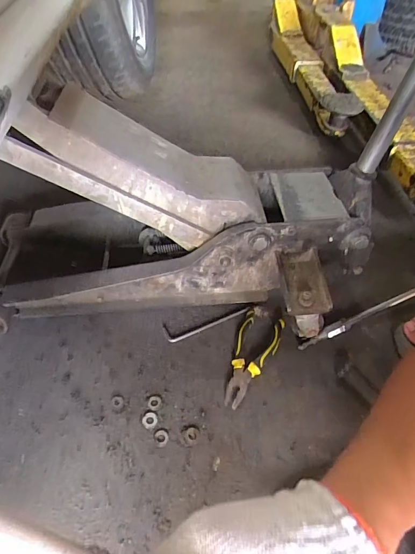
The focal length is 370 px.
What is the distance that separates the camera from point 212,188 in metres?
0.621

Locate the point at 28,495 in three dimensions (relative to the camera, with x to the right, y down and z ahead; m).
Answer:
(-0.258, 0.313, 0.538)

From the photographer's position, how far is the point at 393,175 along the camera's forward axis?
0.978m

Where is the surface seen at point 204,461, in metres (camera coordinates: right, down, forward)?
(-0.004, 0.274, 0.555)

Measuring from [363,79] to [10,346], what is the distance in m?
1.226

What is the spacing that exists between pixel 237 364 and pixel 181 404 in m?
0.114

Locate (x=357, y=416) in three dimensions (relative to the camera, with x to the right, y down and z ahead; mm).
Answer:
(253, 234, 631)

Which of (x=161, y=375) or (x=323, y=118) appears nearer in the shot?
(x=161, y=375)

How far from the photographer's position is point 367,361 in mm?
717

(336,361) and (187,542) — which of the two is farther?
(336,361)

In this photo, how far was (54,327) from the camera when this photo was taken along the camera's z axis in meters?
0.708

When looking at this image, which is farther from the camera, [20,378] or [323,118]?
[323,118]

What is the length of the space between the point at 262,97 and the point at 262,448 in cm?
119.9

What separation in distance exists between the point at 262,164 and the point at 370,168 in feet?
1.583

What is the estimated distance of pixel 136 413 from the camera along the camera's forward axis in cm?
59.8

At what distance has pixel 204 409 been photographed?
1.984 ft

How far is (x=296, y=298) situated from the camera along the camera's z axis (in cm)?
63.3

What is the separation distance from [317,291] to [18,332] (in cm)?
55.8

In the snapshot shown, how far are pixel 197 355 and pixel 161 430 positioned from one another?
5.74 inches

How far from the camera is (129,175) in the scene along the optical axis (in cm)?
57.4

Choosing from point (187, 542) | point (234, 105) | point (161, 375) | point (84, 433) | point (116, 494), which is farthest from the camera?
point (234, 105)

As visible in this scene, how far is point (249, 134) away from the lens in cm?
123.4

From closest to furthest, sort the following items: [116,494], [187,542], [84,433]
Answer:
[187,542] < [116,494] < [84,433]
